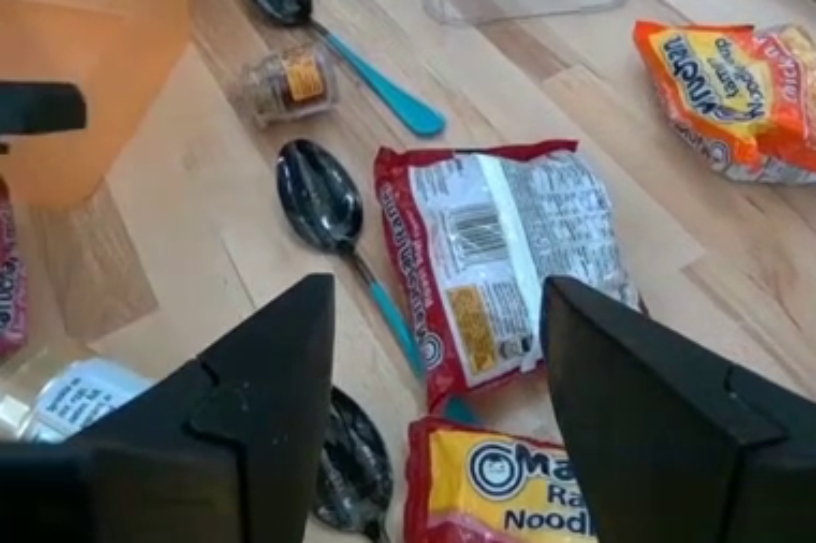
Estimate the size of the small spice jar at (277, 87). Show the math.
Real size: about 5.9 cm
Opposite edges: (239, 97), (333, 74)
Size in the image = sqrt((333 - 239)^2 + (97 - 74)^2) = 97 px
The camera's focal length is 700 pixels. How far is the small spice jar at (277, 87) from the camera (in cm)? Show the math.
Depth = focal length * real size / size in the image = 700 * 5.9 / 97 = 42.6 cm
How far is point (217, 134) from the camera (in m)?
0.434
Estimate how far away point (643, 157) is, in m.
0.410
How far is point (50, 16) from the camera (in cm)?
51.0
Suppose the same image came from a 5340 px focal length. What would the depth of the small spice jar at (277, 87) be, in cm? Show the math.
Depth = focal length * real size / size in the image = 5340 * 5.9 / 97 = 324.8 cm
